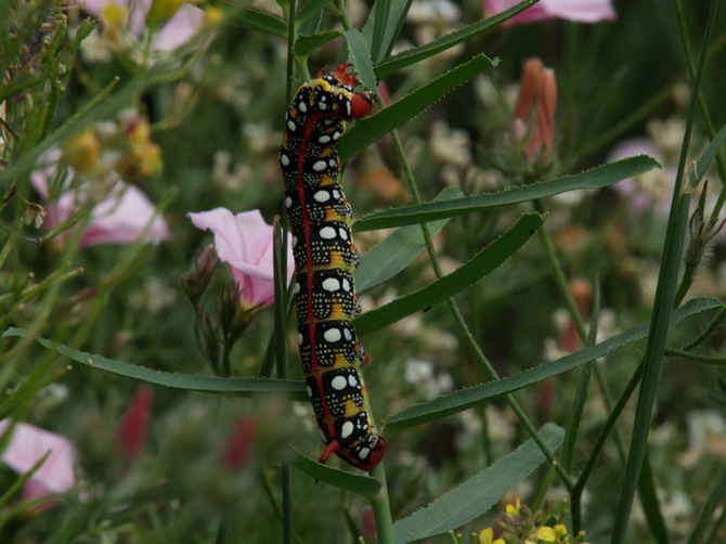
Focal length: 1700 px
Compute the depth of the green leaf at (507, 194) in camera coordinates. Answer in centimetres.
I'd say 28.2 cm.
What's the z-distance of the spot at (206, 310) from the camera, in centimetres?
That's 33.2 cm.
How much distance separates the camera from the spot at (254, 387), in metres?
It's about 0.285 m away.
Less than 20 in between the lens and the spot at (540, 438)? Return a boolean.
True
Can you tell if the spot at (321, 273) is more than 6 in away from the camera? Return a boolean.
True
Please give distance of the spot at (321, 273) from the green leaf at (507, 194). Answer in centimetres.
About 4.0 cm.
